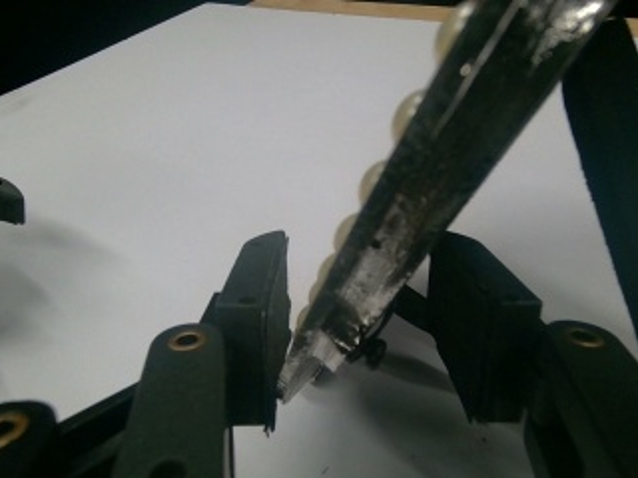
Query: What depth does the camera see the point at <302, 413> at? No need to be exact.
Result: 6 inches
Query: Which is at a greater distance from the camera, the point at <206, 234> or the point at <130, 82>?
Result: the point at <130, 82>
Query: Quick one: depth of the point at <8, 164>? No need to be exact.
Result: 12 inches
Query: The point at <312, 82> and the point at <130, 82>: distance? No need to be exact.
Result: 7 inches
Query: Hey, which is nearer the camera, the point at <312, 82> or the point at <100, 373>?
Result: the point at <100, 373>
